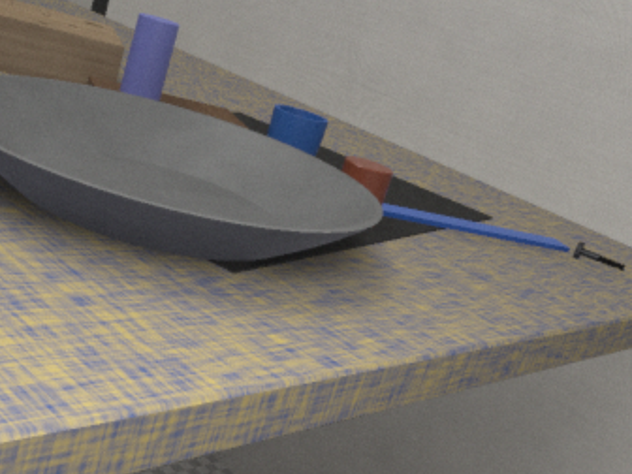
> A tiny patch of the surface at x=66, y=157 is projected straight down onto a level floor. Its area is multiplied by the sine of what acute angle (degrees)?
88 degrees.
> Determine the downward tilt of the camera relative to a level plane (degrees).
15 degrees.
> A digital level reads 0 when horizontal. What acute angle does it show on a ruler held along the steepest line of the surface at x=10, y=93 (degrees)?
41 degrees.
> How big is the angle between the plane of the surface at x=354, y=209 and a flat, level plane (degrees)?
41 degrees.
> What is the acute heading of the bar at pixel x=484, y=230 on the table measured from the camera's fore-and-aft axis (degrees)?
63 degrees.
